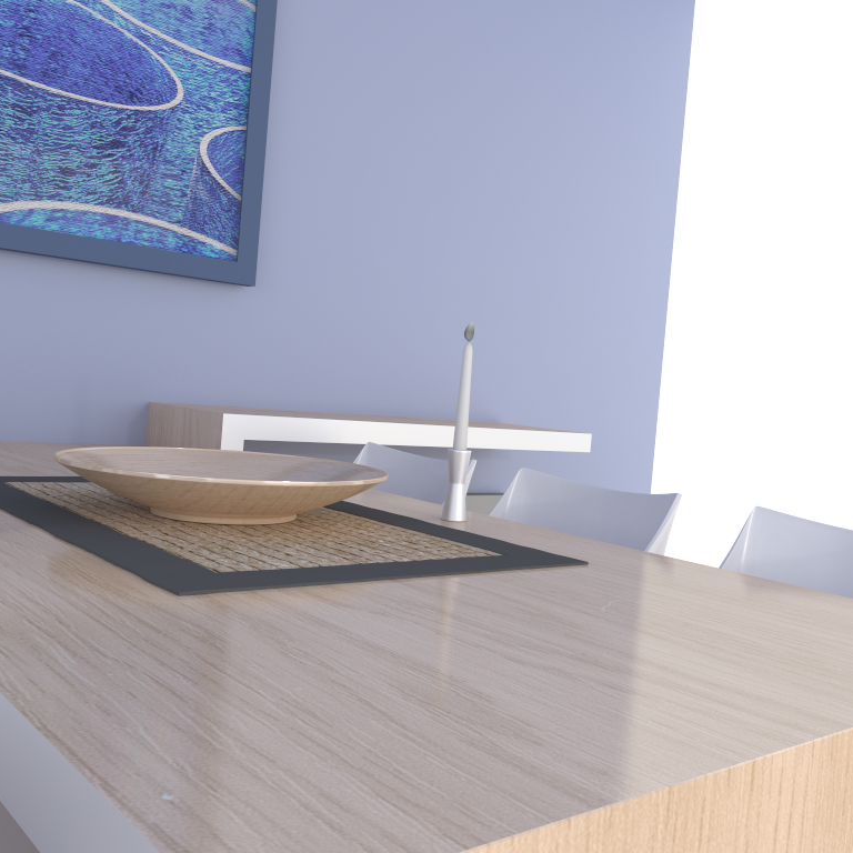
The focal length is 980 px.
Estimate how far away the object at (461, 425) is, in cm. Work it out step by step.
Edge pixels: (469, 324), (453, 521)
Physical size ≈ 34.5 cm
Size in pixels = √((469 − 453)² + (521 − 324)²) = 198 px
Distance = focal length × physical size / size in pixels = 980 × 34.5 / 198 = 170.8 cm
